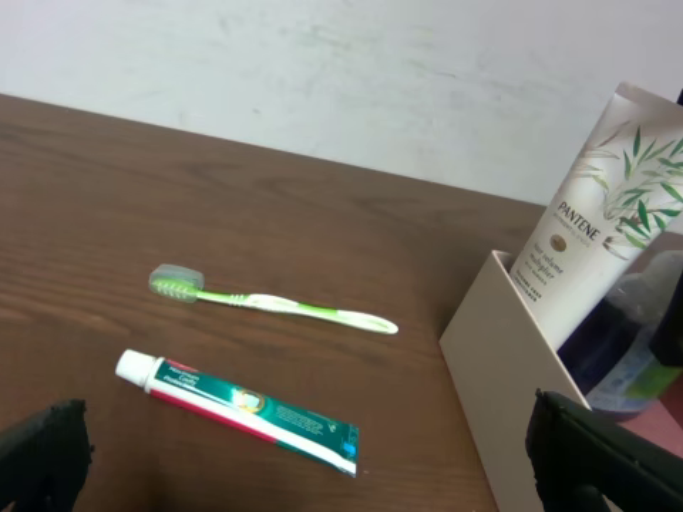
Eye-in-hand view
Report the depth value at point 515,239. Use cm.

57.6 cm

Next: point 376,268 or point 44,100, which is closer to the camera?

point 376,268

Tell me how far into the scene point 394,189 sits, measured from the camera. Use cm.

59.5 cm

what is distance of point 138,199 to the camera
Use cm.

41.4 cm

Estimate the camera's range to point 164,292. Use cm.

32.1 cm

